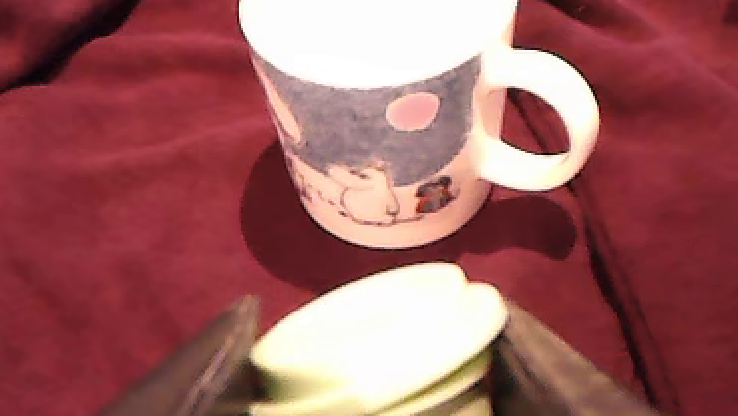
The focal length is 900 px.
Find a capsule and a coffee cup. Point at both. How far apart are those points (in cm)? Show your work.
Capsule: pixel (386, 397), depth ≈ 10.2 cm
Coffee cup: pixel (386, 98), depth ≈ 24.3 cm
Difference across the image ≈ 3.9 cm
Depth difference = 24.3 - 10.2 = 14.1 cm
Distance = √(difference across the image² + depth difference²) = √(3.9² + 14.1²) = 14.6 cm
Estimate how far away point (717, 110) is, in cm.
30.1
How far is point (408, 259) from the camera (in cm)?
29.4
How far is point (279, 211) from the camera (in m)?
0.314
